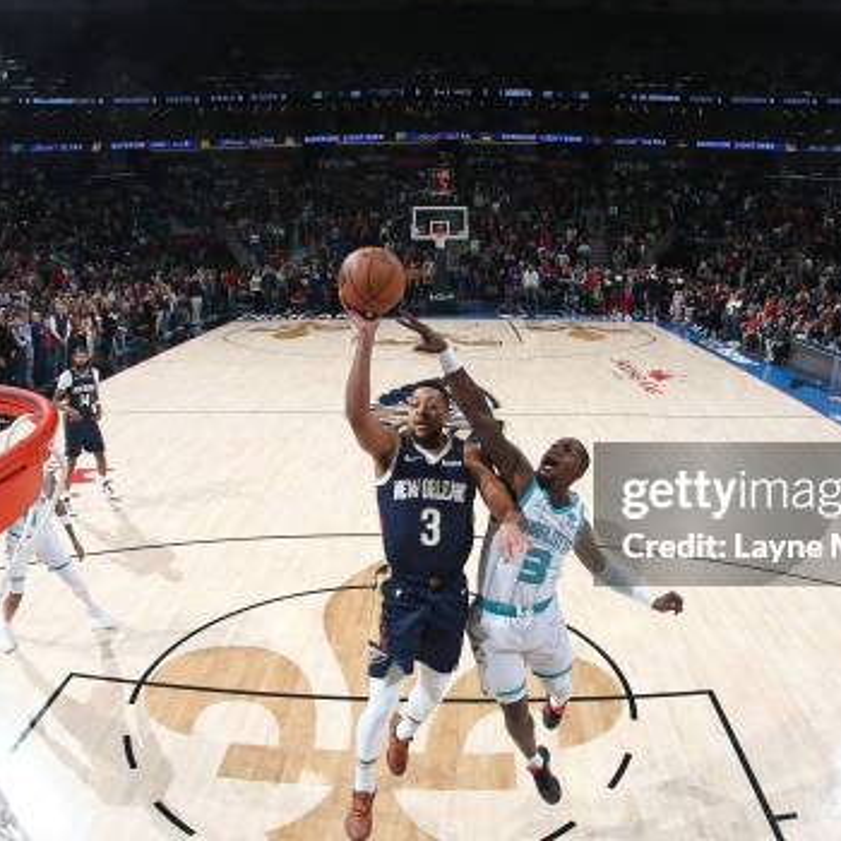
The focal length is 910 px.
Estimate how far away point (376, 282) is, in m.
3.594
